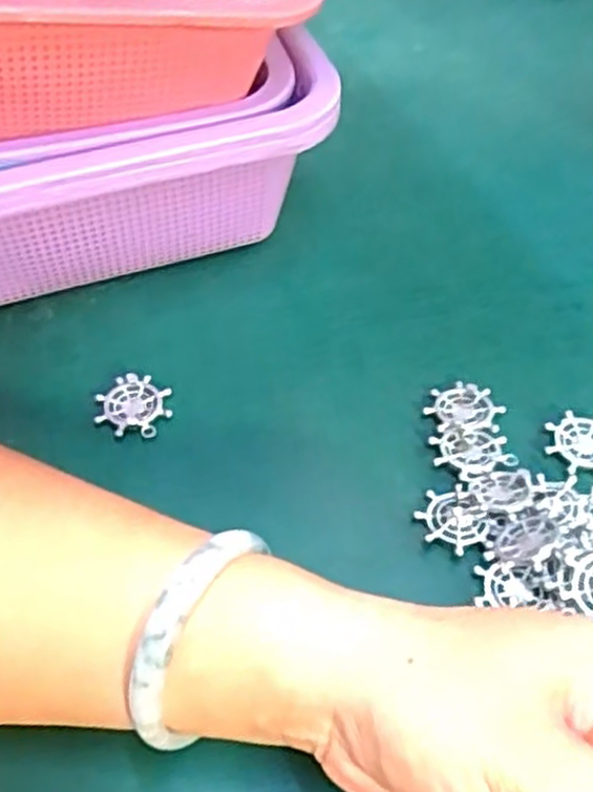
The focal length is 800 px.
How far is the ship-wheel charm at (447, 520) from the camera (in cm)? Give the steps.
Endpoints: (428, 490), (477, 545)
Physical span ~ 2.9 cm
Span in the image = sqrt((477 - 428)**2 + (545 - 490)**2) = 74 px
Depth = focal length * physical span / span in the image = 800 * 2.9 / 74 = 31.4 cm
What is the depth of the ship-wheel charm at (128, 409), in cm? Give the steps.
Endpoints: (94, 417), (171, 417)
Physical span ~ 3.4 cm
Span in the image = 171 - 94 = 77 px
Depth = focal length * physical span / span in the image = 800 * 3.4 / 77 = 35.3 cm
